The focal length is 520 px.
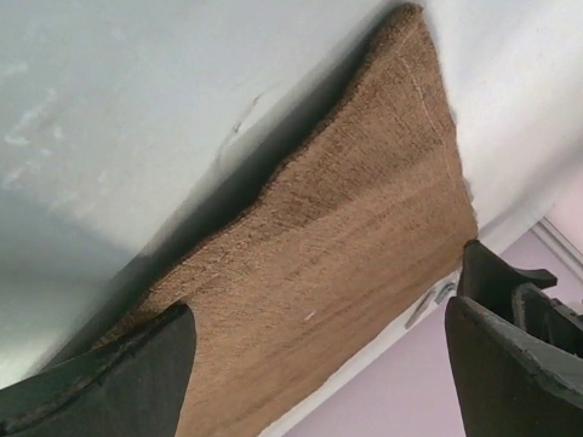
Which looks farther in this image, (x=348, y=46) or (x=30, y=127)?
(x=348, y=46)

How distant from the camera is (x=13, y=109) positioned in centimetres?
6.6

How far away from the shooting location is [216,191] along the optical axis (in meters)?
0.112

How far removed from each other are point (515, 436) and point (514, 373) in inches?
0.47

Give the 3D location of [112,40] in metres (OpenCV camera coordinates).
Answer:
(-0.022, -0.022, 0.067)

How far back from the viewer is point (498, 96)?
0.190 metres

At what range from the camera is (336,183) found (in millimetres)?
145

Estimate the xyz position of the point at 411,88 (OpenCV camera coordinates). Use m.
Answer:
(0.030, -0.032, 0.130)

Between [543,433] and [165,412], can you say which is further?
[165,412]

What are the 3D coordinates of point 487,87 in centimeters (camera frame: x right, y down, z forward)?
(6.6, -4.4, 17.4)

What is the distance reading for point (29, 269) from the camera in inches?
3.63

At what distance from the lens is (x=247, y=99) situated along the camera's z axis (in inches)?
3.71

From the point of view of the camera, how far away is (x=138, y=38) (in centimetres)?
6.9

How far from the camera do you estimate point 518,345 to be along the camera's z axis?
0.097 m

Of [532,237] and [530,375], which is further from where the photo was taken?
[532,237]

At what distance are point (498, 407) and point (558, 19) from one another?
0.130m

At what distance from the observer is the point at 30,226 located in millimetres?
84

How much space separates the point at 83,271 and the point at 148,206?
0.063 feet

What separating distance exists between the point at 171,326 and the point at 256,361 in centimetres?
12.9

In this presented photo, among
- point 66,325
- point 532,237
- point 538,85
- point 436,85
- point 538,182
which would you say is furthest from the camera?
point 532,237

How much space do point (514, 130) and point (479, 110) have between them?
7.7 cm

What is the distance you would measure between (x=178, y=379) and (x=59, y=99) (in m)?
0.098

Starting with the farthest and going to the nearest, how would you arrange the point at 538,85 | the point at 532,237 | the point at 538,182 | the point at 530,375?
the point at 532,237
the point at 538,182
the point at 538,85
the point at 530,375
